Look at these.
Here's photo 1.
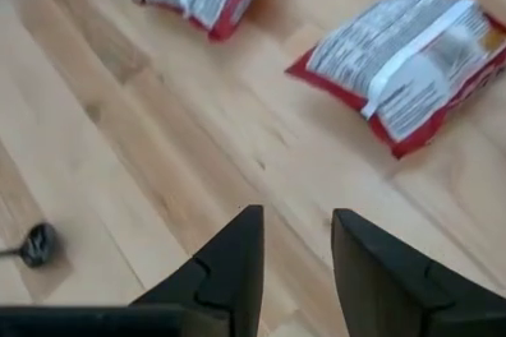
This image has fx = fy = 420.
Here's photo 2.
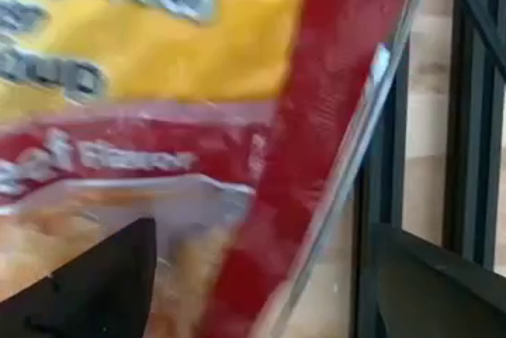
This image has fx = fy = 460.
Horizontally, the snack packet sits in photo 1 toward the right.
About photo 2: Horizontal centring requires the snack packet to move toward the right.
